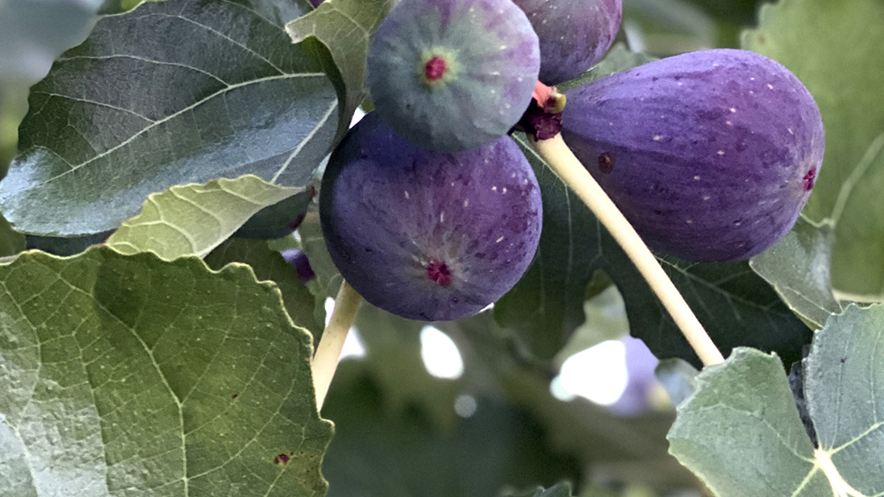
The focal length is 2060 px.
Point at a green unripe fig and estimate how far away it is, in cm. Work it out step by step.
Location: (453, 66)
Edges: (386, 122), (518, 8)
Size in the image = √((518 − 386)² + (122 − 8)²) = 174 px
True size ≈ 3.5 cm
Depth = focal length × true size / size in the image = 2060 × 3.5 / 174 = 41.4 cm
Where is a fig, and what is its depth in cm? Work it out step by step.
Location: (702, 149)
Edges: (562, 122), (815, 173)
Size in the image = √((815 − 562)² + (173 − 122)²) = 258 px
True size ≈ 5.5 cm
Depth = focal length × true size / size in the image = 2060 × 5.5 / 258 = 43.9 cm
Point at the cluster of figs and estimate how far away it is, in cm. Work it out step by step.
Location: (512, 73)
Edges: (343, 140), (819, 117)
Size in the image = √((819 − 343)² + (140 − 117)²) = 477 px
True size ≈ 10.0 cm
Depth = focal length × true size / size in the image = 2060 × 10.0 / 477 = 43.2 cm
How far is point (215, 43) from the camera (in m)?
0.460
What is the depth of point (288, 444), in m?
0.432
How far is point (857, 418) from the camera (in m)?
0.447
